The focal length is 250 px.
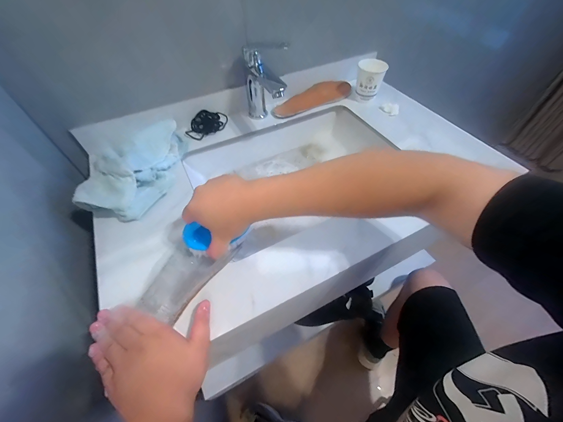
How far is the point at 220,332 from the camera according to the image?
33.1 cm

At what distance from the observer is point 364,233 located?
1.381 ft

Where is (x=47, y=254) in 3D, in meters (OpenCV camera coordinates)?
(-0.377, 0.070, 0.402)

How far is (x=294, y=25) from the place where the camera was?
0.798m

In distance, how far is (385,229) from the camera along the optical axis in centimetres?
42.7

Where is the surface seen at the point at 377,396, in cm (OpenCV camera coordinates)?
(36.6, 70.6, 94.7)

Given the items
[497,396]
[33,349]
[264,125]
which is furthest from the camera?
[264,125]

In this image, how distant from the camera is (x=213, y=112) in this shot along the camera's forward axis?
0.620 metres

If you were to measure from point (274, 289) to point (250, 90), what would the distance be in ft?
1.505

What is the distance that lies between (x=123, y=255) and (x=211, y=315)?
0.186 metres

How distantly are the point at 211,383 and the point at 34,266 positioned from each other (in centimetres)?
47.7

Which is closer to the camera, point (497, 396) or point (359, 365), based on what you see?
point (497, 396)

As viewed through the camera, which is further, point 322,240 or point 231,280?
point 322,240

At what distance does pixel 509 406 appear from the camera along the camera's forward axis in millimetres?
216

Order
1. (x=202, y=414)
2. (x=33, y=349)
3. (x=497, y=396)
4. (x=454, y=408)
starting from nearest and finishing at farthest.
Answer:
(x=497, y=396) < (x=454, y=408) < (x=33, y=349) < (x=202, y=414)

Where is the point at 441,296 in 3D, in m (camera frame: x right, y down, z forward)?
(0.418, 0.223, 0.651)

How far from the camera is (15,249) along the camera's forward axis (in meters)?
0.370

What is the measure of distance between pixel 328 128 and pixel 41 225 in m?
0.663

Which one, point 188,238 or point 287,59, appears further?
point 287,59

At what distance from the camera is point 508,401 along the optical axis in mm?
217

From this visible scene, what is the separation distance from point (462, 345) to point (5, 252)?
2.983ft

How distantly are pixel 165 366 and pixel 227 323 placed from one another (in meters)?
0.087

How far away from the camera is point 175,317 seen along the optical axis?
13.41 inches
